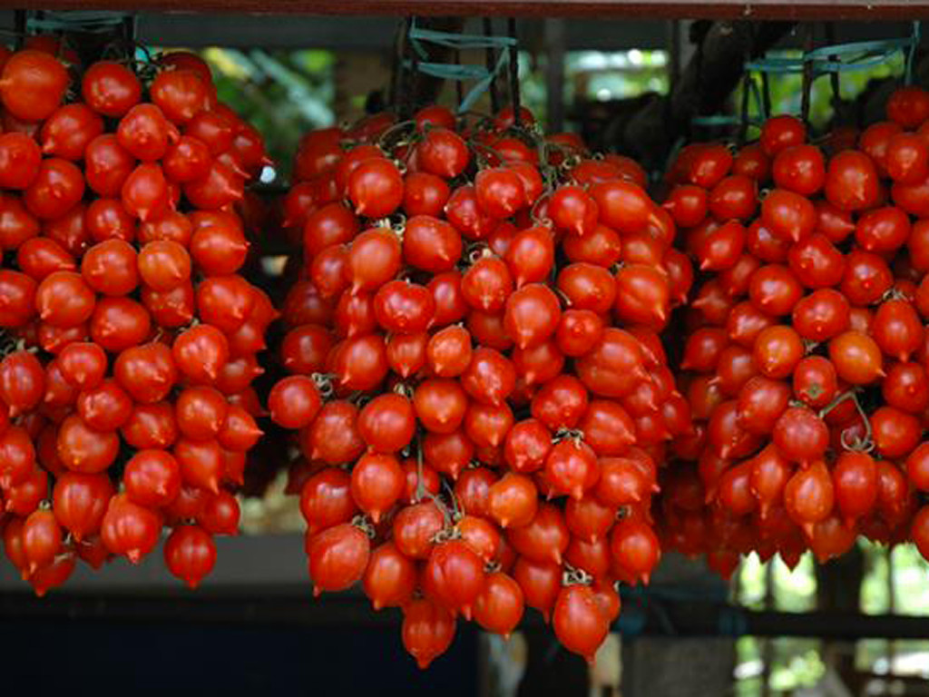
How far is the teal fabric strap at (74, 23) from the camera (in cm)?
172.7
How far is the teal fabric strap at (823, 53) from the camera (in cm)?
179.0
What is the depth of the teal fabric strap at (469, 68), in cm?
177.9
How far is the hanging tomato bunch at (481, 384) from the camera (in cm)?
167.6
